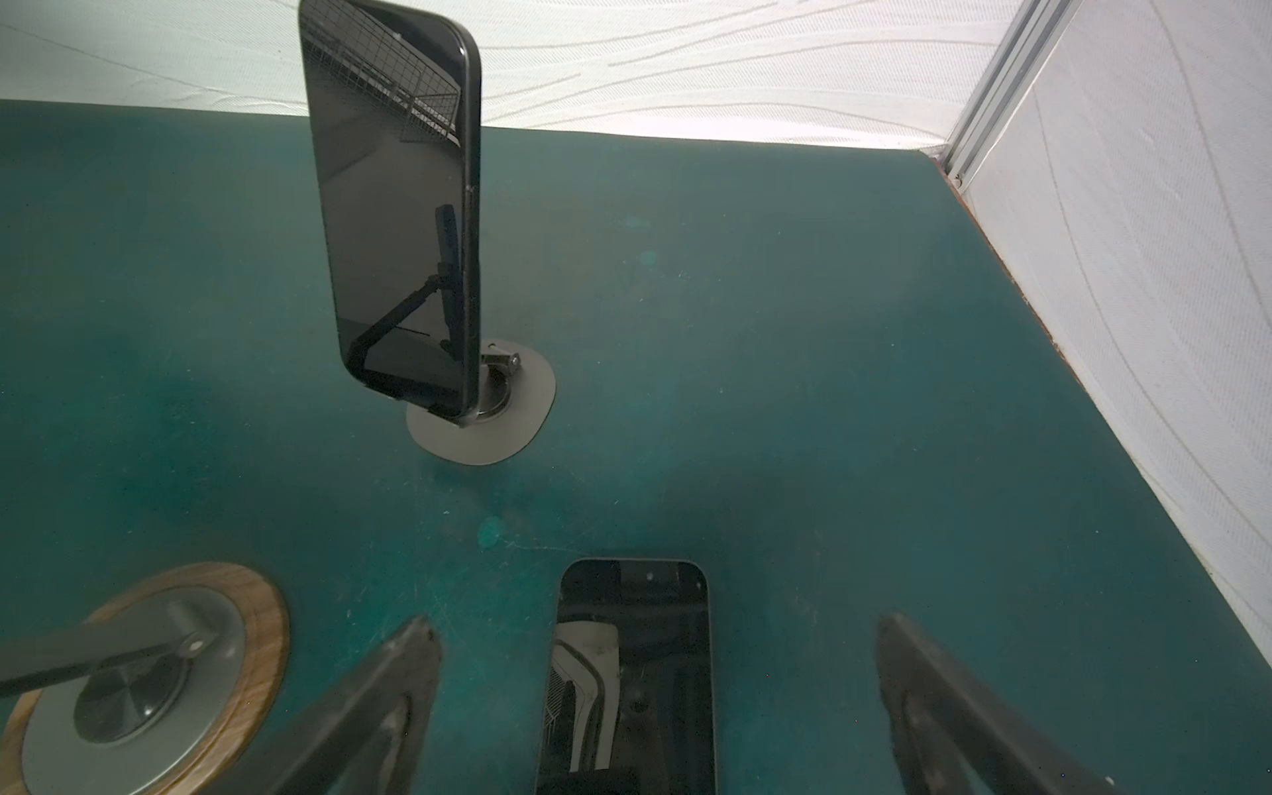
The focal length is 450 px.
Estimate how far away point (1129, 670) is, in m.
0.213
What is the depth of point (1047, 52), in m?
0.397
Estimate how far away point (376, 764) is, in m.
0.078
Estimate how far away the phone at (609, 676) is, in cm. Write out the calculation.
True span ≈ 7.2 cm
Edges: (546, 676), (711, 676)
Span in pixels = 711 - 546 = 165 px
Depth = focal length * true span / span in pixels = 450 * 7.2 / 165 = 19.6 cm
